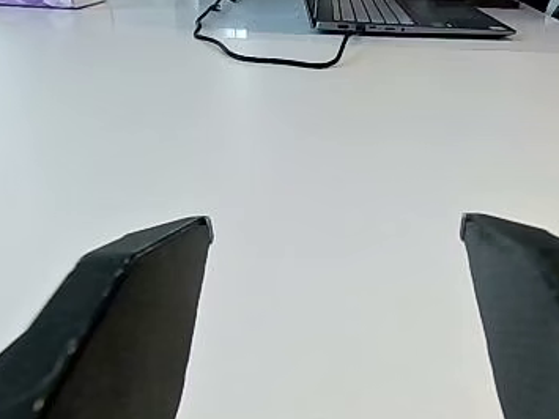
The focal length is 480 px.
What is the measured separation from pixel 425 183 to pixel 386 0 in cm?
64.0

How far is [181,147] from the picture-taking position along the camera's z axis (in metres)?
0.30

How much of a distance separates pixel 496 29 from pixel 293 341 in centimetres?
61.7

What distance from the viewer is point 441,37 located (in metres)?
0.60

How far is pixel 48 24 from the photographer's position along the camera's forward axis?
584 millimetres

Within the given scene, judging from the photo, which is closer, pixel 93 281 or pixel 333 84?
pixel 93 281

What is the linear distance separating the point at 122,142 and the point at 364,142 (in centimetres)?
15.0

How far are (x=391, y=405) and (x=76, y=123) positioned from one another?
0.903 feet

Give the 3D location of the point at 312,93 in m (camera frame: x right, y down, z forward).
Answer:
(0.027, -0.094, 0.385)

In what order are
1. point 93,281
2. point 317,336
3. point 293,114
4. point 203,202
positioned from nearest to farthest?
point 93,281 → point 317,336 → point 203,202 → point 293,114

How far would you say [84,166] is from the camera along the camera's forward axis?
0.28 meters

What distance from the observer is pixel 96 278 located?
0.235 feet

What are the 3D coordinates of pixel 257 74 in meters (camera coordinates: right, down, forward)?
(-0.019, -0.119, 0.425)

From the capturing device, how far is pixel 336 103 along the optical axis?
0.37 m

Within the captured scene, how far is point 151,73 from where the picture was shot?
424mm

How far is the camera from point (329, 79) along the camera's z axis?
42.0 cm

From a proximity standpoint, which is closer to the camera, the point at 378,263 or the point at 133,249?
the point at 133,249

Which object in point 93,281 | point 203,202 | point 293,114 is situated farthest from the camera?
point 293,114

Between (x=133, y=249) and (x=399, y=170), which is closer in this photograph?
(x=133, y=249)

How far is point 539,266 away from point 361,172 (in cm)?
20.7

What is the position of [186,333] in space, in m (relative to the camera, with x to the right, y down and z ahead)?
(-0.017, 0.024, 0.096)

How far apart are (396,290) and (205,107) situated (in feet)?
0.73

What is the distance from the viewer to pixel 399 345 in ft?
0.53
